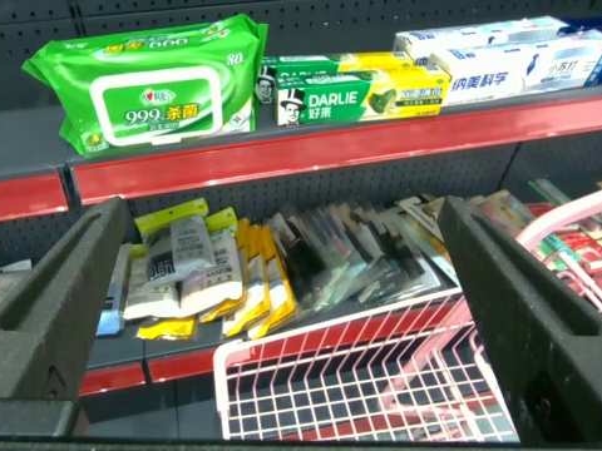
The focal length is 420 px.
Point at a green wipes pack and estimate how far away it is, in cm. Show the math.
Pixel: (153, 87)
Endpoints: (60, 100), (257, 72)
Size in pixels = sqrt((257 - 60)^2 + (100 - 72)^2) = 199 px
True size ≈ 18.2 cm
Distance = focal length * true size / size in pixels = 420 * 18.2 / 199 = 38.4 cm
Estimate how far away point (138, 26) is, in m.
0.623
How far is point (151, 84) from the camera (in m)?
0.375
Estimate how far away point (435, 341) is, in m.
0.627
